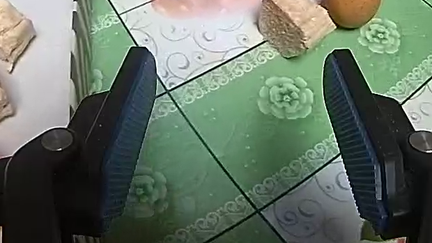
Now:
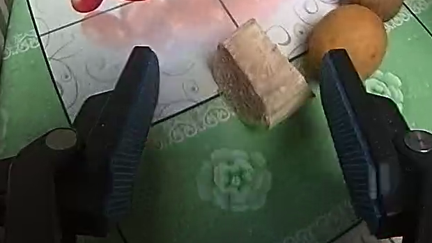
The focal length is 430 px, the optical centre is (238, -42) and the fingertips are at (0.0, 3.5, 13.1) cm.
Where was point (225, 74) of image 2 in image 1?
[269, 21]
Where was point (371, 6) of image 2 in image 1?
out of view
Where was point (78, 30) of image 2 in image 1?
[149, 8]
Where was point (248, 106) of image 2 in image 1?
[289, 40]
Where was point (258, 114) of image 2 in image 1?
[298, 44]
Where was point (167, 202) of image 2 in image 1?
[237, 119]
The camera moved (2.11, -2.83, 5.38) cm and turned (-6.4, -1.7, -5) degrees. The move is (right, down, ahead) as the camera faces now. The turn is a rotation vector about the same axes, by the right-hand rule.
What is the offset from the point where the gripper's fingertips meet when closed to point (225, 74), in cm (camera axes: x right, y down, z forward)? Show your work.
In image 1: (269, 21)
Lens distortion: small
With the camera's turn undone = (269, 21) rotated by (6.4, 1.7, 5) degrees = (278, -24)
Shift in y = -24 − 74 = -98 px
Pixels from centre = -24 − (-42) = 18 px
Depth = (focal length × move down − pixels from centre × move ahead) / shift = (430 × (-2.83) − 18 × 5.38) / (-98) = (-1216.9 − 96.84) / (-98) = -1313.74 / (-98) = 13.4 cm
Right of the camera = (x − centre x) × depth / focal length = (225 − 238) × 13.4 / 430 = -0.4 cm
Down from the camera = (y − centre y) × depth / focal length = (74 − (-42)) × 13.4 / 430 = 3.6 cm
From the fingertips = (right, down, depth) − fingertips = (-0.4, 3.6, 13.4) − (0.0, 3.5, 13.1) = (-0.4, 0.1, 0.3) cm
Between the fingers? yes
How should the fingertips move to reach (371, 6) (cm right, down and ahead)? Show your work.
In image 1: out of view, so can't triangulate
Estimated depth ≈ 14.8 cm
Right of the camera = (x − centre x) × depth / focal length = (371 − 238) × 14.8 / 430 = 4.6 cm
Down from the camera = (y − centre y) × depth / focal length = (6 − (-42)) × 14.8 / 430 = 1.7 cm
From the fingertips = (right, down, depth) − fingertips = (4.6, 1.7, 14.8) − (0.0, 3.5, 13.1) = (4.6, -1.8, 1.7) cm
Between the fingers? no
